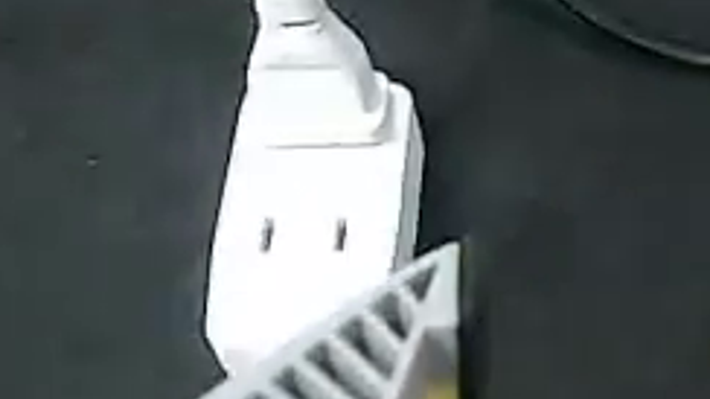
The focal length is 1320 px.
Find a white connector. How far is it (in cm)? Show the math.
Position in the image: (318, 216)
Edges: (233, 149), (421, 169)
Span in the image = sqrt((421 - 233)^2 + (169 - 149)^2) = 189 px
Actual span ≈ 3.1 cm
Distance = focal length * actual span / span in the image = 1320 * 3.1 / 189 = 21.7 cm
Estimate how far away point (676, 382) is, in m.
0.21
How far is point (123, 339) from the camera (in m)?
0.22
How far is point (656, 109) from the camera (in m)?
0.24
